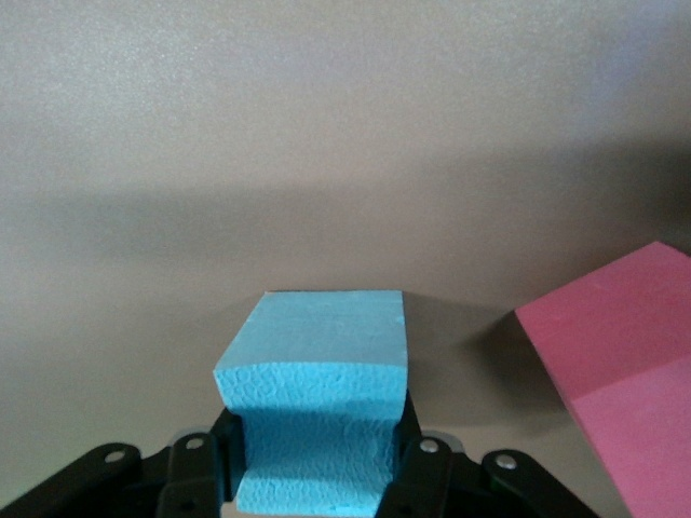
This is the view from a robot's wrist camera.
Tell me the distance from the viewpoint to the gripped cube located at [320, 368]. (in m)
Around 0.12 m.
From this vantage point, how far off is the spot at [640, 108], in m?
Around 0.14 m.
Tell me how far it is between the spot at [661, 319] and the gripped cube located at [320, 368]. (in m)
Around 0.10 m.
